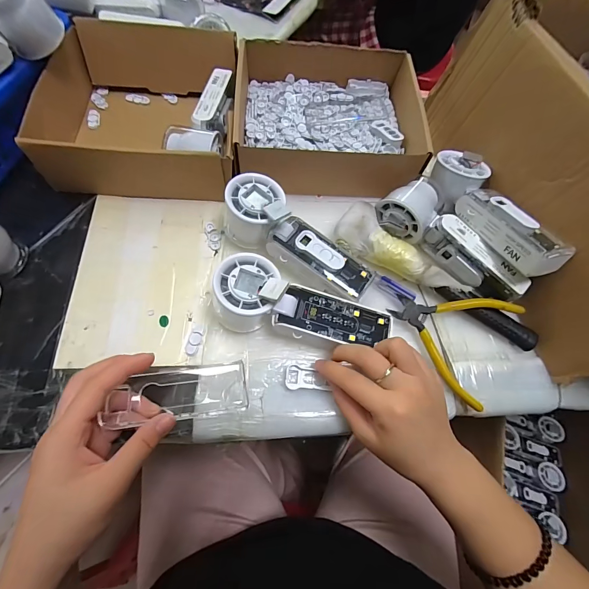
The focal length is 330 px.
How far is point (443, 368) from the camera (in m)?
0.306
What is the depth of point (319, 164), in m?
0.369
